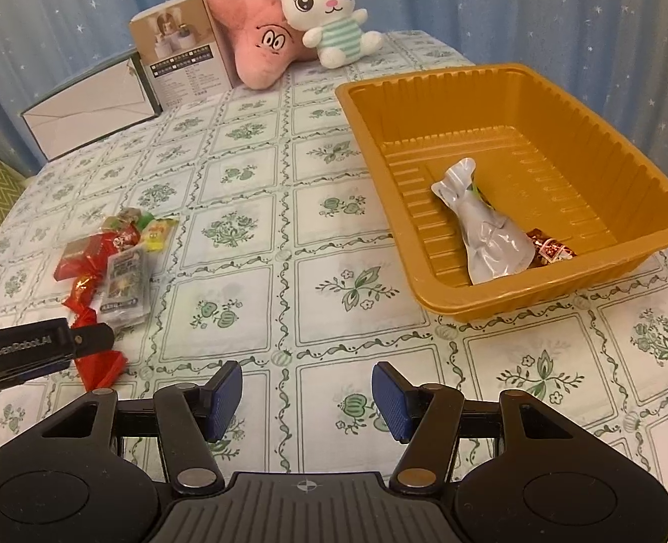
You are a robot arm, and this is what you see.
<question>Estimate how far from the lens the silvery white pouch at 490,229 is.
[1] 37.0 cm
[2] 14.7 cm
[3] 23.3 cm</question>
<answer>[3] 23.3 cm</answer>
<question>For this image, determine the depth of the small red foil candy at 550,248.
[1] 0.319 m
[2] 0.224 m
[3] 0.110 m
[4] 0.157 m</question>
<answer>[2] 0.224 m</answer>
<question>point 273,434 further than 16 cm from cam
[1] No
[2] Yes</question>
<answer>[2] Yes</answer>
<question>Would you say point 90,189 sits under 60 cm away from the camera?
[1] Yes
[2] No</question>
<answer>[1] Yes</answer>
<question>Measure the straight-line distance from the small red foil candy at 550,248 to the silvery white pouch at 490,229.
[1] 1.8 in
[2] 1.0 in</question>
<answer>[1] 1.8 in</answer>
